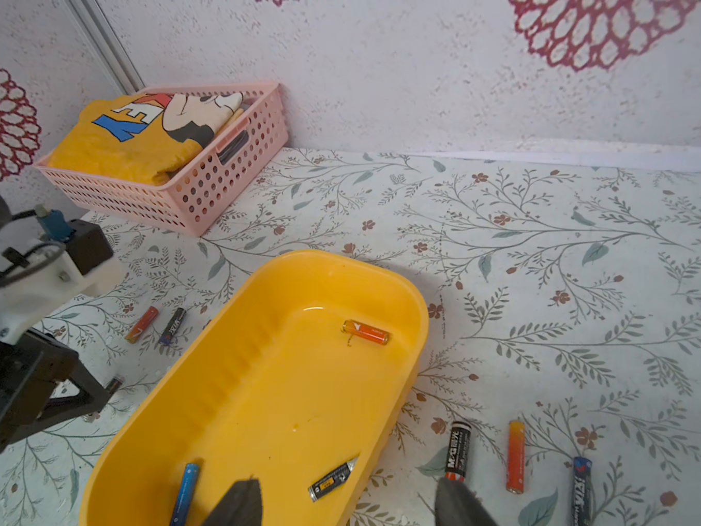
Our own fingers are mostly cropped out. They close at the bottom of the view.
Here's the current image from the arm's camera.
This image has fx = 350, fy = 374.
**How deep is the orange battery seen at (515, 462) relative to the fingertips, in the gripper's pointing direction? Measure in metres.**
0.101 metres.

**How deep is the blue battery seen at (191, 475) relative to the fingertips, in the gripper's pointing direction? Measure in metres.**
0.123 metres.

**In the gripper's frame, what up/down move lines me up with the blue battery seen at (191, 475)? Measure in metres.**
Down by 0.144 metres.

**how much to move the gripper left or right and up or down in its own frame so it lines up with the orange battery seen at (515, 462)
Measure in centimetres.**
Right by 11.0 centimetres / down by 10.2 centimetres.

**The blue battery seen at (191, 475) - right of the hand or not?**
No.

